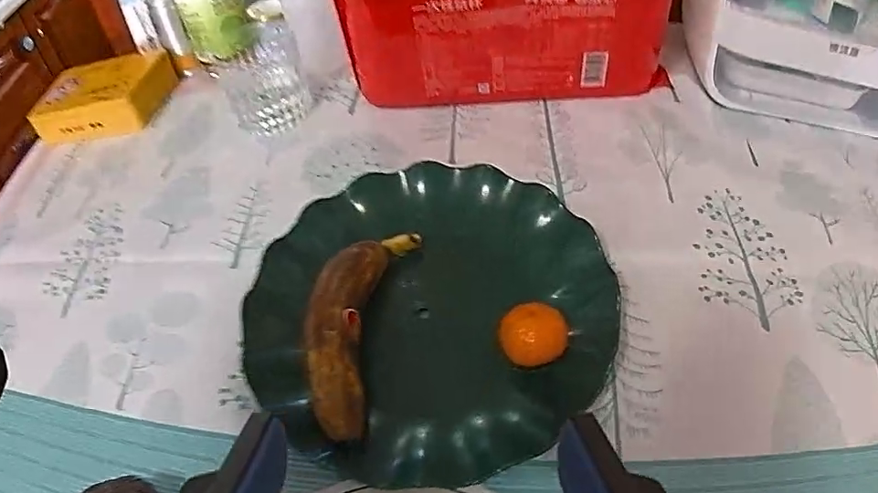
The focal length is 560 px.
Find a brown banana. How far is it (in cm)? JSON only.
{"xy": [338, 335], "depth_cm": 32.7}
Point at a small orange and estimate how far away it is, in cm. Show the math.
Pixel: (532, 332)
Edge pixels: (499, 345), (567, 323)
Size in the image = sqrt((567 - 499)**2 + (345 - 323)**2) = 71 px
Physical size ~ 4.2 cm
Distance = focal length * physical size / size in the image = 560 * 4.2 / 71 = 33.1 cm
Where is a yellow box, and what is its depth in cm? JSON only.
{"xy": [105, 98], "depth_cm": 53.2}
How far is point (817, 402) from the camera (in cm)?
29.2
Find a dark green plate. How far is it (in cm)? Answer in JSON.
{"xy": [466, 216], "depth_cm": 40.4}
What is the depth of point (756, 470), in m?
0.28
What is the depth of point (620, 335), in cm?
34.5
